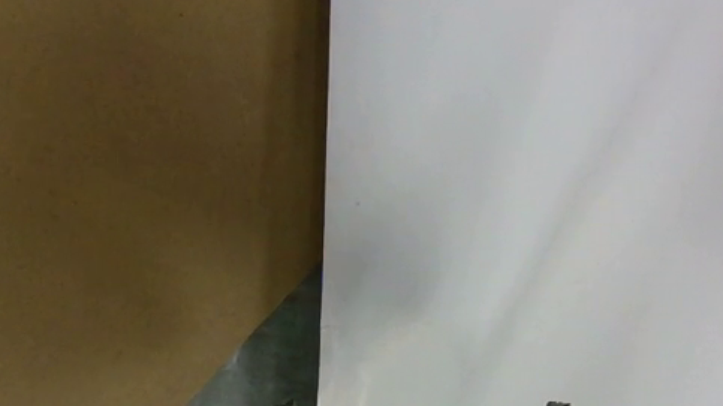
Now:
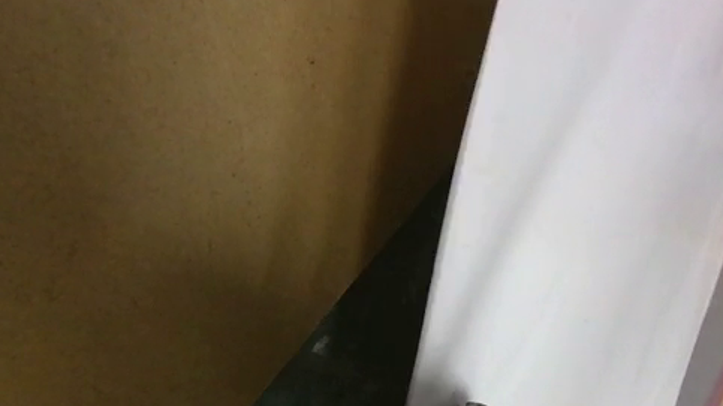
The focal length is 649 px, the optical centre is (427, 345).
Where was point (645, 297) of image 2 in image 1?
[710, 254]
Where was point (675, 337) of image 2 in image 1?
out of view
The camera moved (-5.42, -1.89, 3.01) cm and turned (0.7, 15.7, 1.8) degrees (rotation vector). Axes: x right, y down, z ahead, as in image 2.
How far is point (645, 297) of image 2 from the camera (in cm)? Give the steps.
Match in image 1: (710, 254)
Lens distortion: small
Corrected for the turn = (710, 254) rotated by (-0.7, -15.7, -1.8) degrees = (514, 263)
Disparity in x = 514 − 645 = -131 px
Pixels from centre = 514 − 427 = 87 px
Depth = (focal length × move right − pixels from centre × move ahead) / disparity = (649 × (-5.42) − 87 × 3.01) / (-131) = (-3517.58 − 261.87) / (-131) = -3779.45 / (-131) = 28.9 cm
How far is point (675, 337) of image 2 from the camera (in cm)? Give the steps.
Match in image 1: out of view, so can't triangulate
Depth ≈ 34.6 cm
